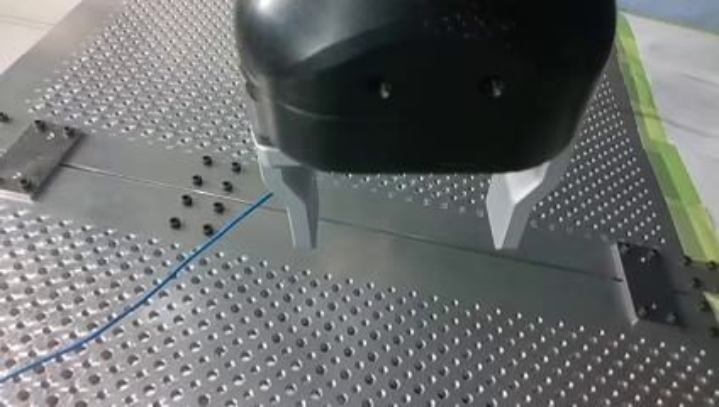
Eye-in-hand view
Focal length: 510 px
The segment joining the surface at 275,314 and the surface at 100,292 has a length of 6 in.
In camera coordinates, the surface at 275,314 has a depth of 17 in.
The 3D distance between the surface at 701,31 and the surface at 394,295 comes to 37 in.
